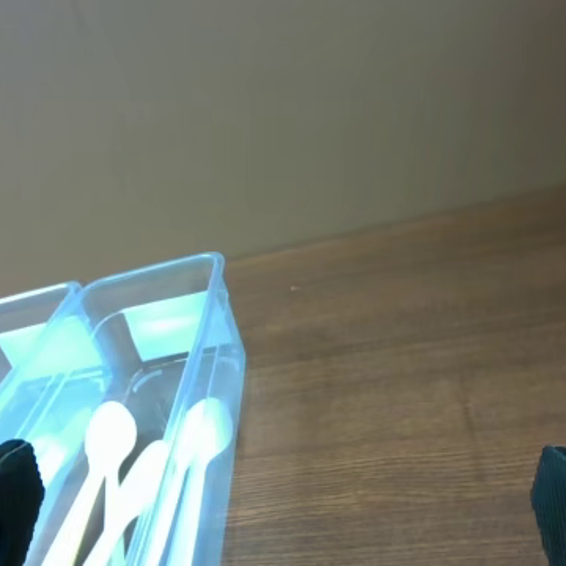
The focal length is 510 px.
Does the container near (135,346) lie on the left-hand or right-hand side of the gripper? The container near (135,346)? left.
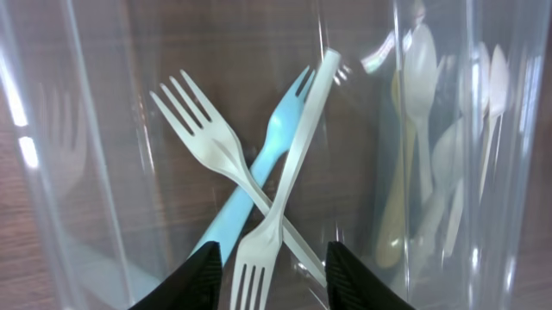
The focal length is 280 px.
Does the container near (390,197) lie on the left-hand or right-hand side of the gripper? The container near (390,197)? right.
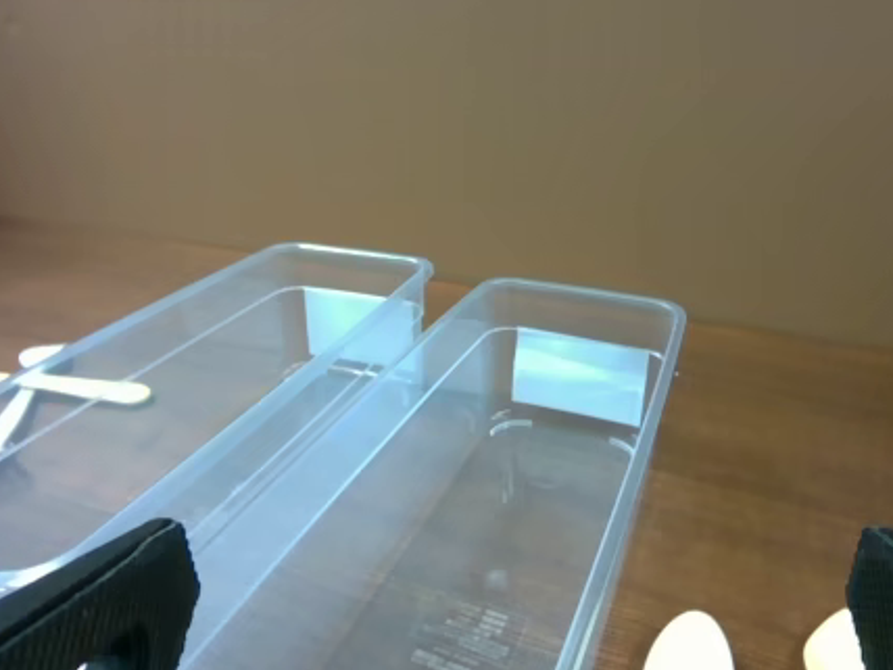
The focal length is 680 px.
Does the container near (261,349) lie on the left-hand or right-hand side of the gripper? The container near (261,349)? left.
